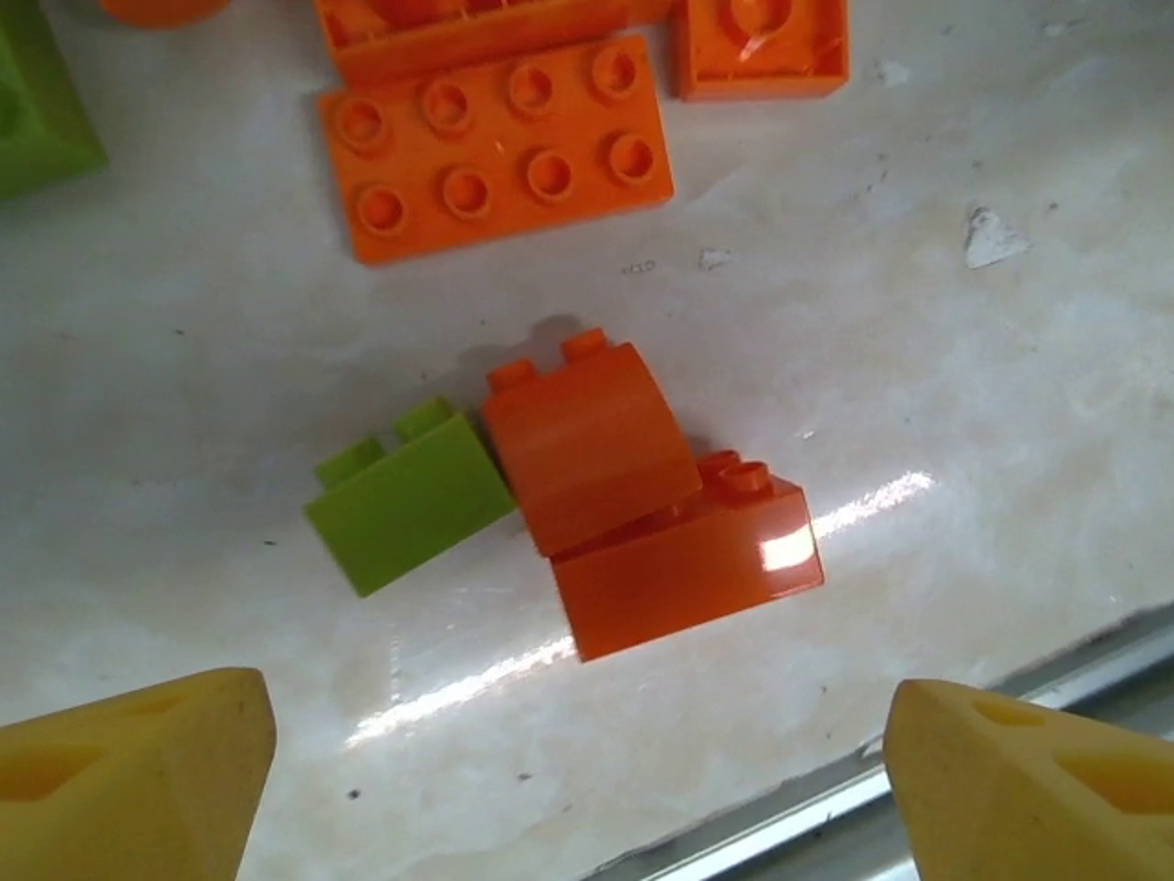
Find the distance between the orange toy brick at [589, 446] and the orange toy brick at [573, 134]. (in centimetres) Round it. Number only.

6

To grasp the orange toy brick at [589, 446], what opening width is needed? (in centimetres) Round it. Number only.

3

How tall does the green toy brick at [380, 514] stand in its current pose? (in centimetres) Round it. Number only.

3

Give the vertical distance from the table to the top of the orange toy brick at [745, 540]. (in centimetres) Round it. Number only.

3

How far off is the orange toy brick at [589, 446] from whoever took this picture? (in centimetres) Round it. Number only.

13

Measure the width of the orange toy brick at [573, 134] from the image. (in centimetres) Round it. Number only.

3

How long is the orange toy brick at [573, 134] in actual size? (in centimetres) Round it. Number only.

6

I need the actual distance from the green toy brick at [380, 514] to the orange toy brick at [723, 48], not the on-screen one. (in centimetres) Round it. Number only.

11

